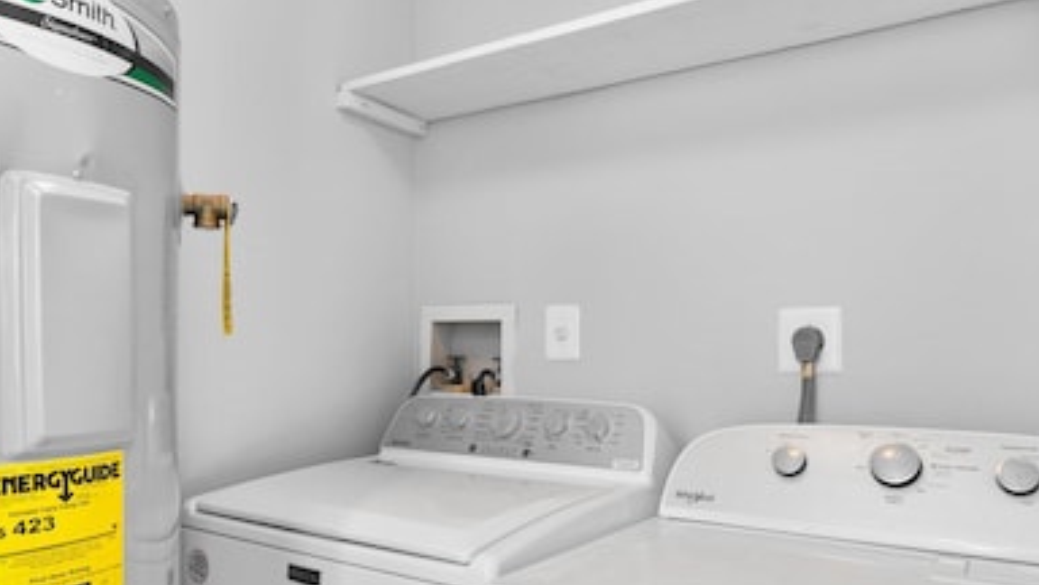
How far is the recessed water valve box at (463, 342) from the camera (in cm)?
194.6
